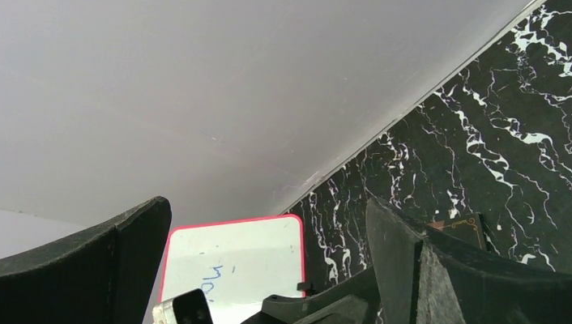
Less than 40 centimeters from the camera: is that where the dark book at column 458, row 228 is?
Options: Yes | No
No
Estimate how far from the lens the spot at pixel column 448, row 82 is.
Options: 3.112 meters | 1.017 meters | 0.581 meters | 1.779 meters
0.581 meters
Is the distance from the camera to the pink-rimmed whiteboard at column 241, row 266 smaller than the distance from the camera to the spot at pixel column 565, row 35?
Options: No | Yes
No
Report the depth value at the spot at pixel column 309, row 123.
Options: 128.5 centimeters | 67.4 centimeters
67.4 centimeters
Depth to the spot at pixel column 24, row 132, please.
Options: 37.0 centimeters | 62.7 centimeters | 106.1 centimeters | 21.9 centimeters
62.7 centimeters
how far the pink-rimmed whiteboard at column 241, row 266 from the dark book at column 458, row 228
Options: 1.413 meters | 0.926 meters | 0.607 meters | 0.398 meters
0.398 meters
